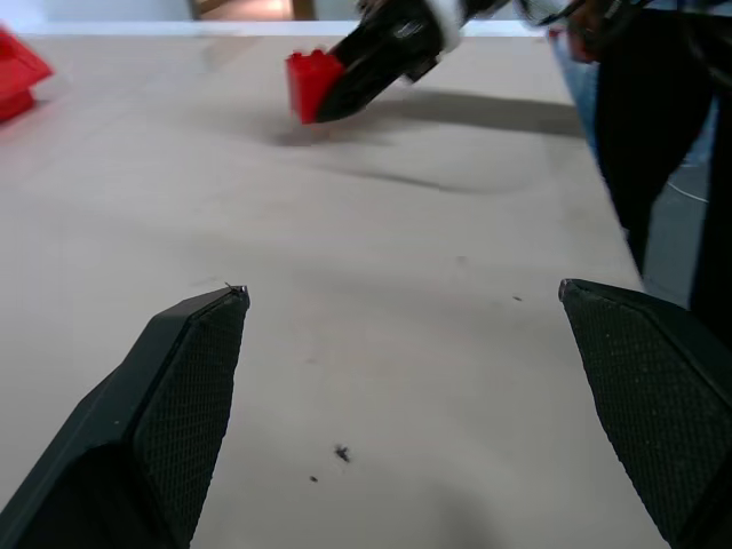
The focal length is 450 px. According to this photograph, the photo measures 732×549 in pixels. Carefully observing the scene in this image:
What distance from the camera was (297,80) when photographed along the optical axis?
0.315 metres

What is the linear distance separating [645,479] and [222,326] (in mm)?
78

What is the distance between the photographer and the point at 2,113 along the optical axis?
39.6cm

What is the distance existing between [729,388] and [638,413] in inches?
0.68

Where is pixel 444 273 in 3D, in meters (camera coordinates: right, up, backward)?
(0.038, 0.001, -0.222)

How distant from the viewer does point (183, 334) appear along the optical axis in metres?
0.072

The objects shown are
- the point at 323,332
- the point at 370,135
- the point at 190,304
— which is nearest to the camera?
the point at 190,304

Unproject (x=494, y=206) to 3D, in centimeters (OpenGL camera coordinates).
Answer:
(7.6, 4.1, -26.7)

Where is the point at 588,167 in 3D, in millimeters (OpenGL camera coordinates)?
(149, 72, -300)

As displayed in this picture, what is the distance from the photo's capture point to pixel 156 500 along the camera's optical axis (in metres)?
0.061

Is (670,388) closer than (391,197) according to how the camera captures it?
Yes

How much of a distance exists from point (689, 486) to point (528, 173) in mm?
259

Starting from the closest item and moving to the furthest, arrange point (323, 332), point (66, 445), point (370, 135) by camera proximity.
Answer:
point (66, 445) → point (323, 332) → point (370, 135)

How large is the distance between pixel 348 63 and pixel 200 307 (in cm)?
27.9

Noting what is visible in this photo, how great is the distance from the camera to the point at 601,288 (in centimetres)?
8.9

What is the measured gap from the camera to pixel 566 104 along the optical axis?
1.249ft

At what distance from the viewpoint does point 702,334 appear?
0.068 m

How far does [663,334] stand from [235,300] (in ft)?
0.256

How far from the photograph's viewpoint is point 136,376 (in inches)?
2.51

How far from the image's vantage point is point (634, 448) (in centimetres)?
7.6

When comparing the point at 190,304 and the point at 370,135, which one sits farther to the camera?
the point at 370,135

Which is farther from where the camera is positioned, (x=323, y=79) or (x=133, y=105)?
(x=133, y=105)

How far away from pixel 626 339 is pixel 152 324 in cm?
8.1
